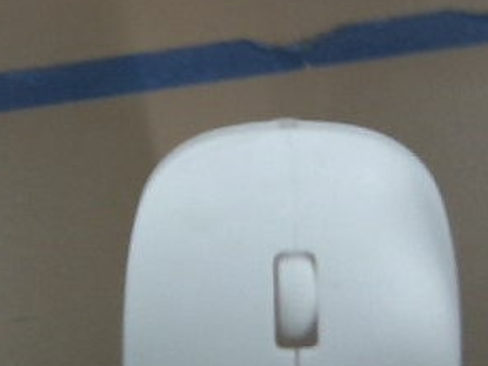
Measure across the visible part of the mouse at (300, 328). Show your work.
Physical size ≈ 6.0 cm
Opposite edges: (124, 328), (458, 328)
Apparent size = 458 − 124 = 334 px
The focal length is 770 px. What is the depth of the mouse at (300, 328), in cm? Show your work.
Depth = focal length × physical size ÷ apparent size = 770 × 6.0 ÷ 334 = 13.8 cm
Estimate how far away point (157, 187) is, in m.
0.137
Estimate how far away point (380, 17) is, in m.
0.209
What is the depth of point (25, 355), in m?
0.218
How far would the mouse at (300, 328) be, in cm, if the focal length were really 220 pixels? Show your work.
Depth = focal length × physical size ÷ apparent size = 220 × 6.0 ÷ 334 = 4.0 cm
